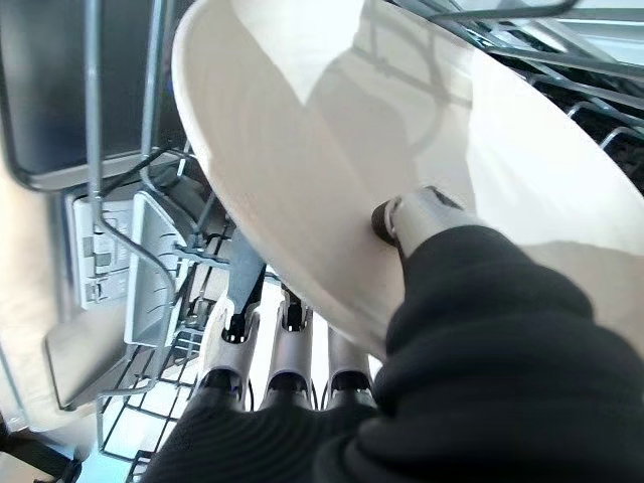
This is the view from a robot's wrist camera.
Straight-line distance, point (x=184, y=177) to point (x=185, y=248)?
A. 25 mm
B. 118 mm
C. 256 mm
D. 55 mm
D. 55 mm
What's the camera's distance to point (x=185, y=248)?
A. 200 mm
B. 358 mm
A. 200 mm
Can you tell how far point (x=184, y=177) is from the camera?
A. 648 mm
B. 220 mm
C. 377 mm
B. 220 mm
